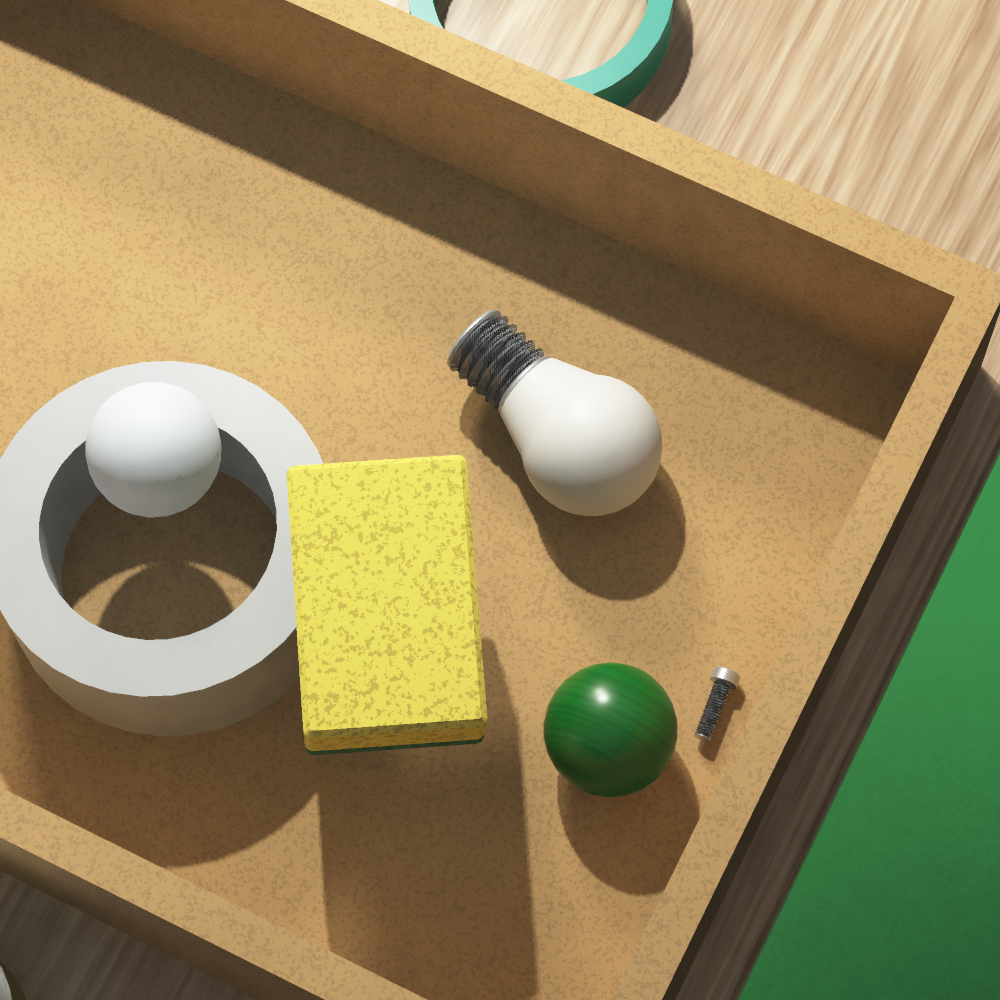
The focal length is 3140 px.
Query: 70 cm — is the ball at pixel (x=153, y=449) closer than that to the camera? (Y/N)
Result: N.
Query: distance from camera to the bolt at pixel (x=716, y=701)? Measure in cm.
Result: Around 102 cm.
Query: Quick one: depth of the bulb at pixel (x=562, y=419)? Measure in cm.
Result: Around 101 cm.
